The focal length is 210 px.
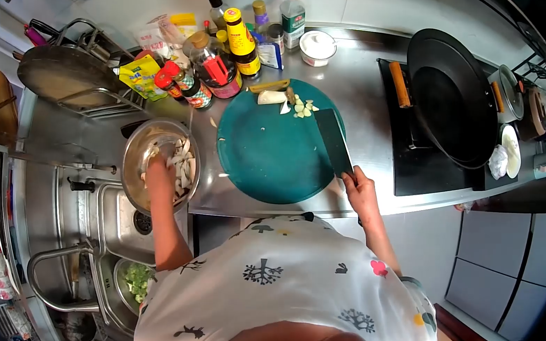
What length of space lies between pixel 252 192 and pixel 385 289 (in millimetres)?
426

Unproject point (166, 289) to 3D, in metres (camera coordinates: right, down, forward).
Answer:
(-0.137, 0.165, 0.229)

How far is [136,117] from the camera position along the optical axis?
658 millimetres

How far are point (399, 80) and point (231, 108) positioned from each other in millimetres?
457

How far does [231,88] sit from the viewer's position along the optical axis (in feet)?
1.81

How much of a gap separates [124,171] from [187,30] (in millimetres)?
501

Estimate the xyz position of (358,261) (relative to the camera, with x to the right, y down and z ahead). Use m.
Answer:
(0.128, 0.136, 0.280)

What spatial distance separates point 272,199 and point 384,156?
13.80 inches

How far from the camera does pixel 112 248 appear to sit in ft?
2.29

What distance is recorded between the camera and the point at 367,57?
1.954 feet

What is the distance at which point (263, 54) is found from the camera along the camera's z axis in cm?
53.6

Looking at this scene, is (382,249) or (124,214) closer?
(382,249)

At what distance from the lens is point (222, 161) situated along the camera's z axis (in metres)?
0.59

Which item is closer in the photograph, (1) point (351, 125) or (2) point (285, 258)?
(2) point (285, 258)

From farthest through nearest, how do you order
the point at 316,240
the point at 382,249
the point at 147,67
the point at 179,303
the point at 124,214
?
the point at 124,214
the point at 147,67
the point at 382,249
the point at 316,240
the point at 179,303

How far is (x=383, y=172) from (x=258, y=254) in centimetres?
45.3

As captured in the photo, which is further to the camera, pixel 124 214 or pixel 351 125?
pixel 124 214

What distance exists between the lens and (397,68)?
363mm

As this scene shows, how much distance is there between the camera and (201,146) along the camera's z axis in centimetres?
61.9

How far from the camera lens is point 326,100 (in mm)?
584

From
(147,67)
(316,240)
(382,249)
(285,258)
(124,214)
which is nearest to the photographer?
(285,258)

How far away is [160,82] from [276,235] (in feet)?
1.60

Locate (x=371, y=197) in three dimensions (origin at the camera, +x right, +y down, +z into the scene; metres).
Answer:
(0.216, 0.061, 0.431)
